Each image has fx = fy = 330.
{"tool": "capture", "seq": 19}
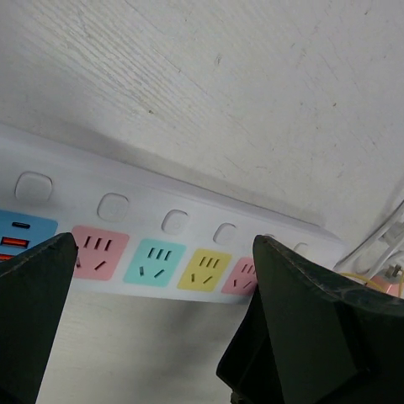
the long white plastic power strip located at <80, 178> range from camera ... 168 mm
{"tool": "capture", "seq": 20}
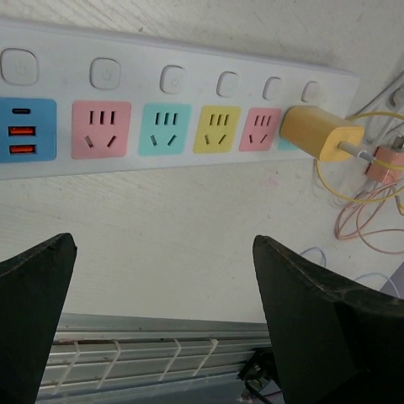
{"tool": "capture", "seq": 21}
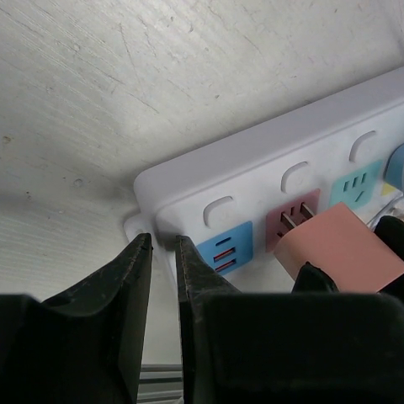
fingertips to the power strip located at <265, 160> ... 58 mm
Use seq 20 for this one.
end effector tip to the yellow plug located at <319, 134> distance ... 151 mm
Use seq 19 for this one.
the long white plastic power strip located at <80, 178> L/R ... left
